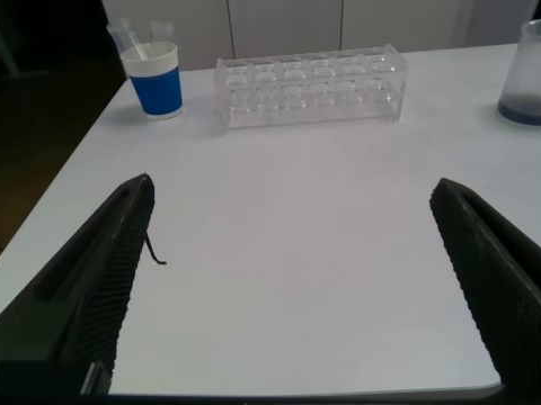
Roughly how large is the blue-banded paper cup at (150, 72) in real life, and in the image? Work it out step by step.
True span ~ 10.9 cm
Edges: (147, 43), (156, 118)
Span in the image = sqrt((156 - 147)**2 + (118 - 43)**2) = 76 px
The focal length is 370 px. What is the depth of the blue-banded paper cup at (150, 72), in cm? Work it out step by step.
Depth = focal length * true span / span in the image = 370 * 10.9 / 76 = 53.1 cm
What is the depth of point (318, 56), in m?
0.505
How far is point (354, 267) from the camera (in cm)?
30.5
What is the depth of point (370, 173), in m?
0.398
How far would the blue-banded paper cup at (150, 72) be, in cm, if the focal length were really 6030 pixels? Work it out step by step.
Depth = focal length * true span / span in the image = 6030 * 10.9 / 76 = 864.8 cm
